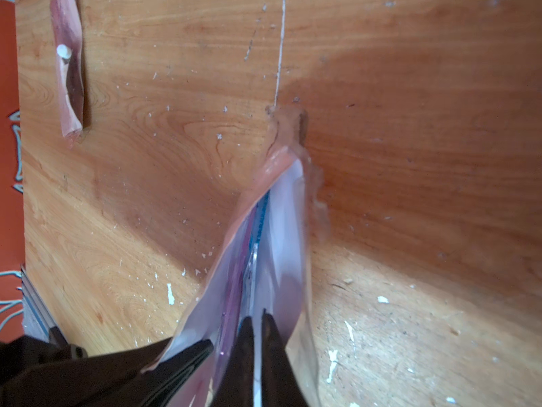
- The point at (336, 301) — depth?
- 0.134 metres
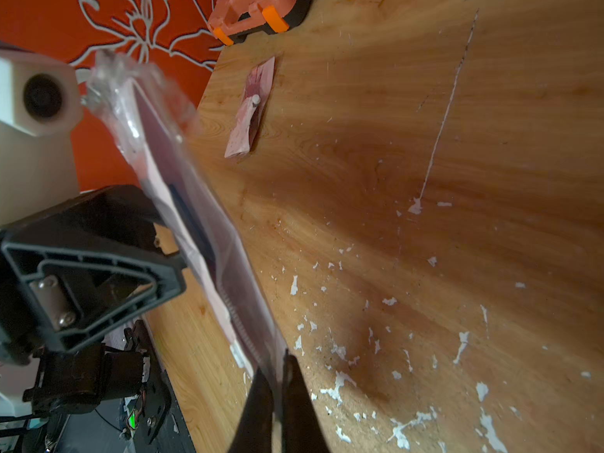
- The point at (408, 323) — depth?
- 0.210 metres
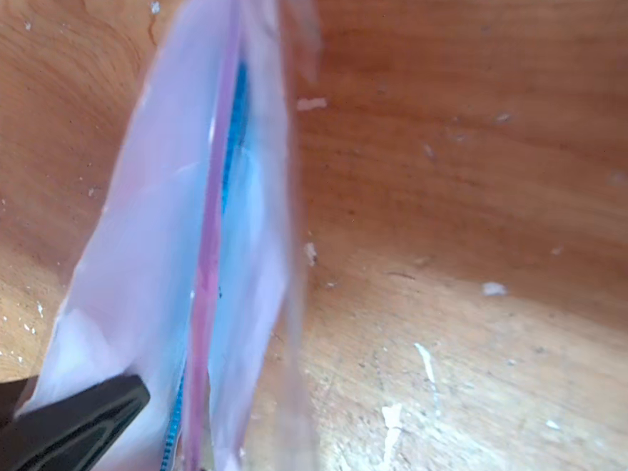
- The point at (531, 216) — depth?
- 0.133 metres
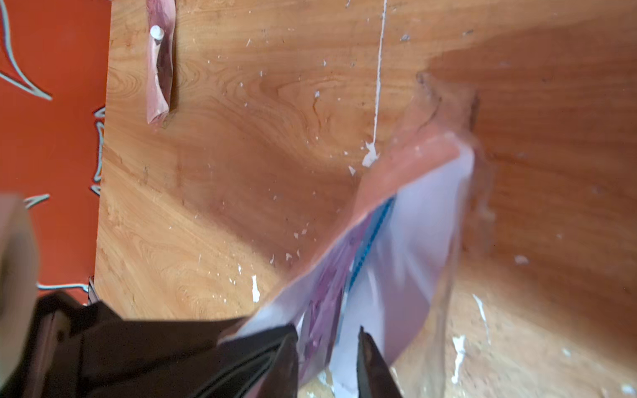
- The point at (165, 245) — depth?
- 0.348 metres
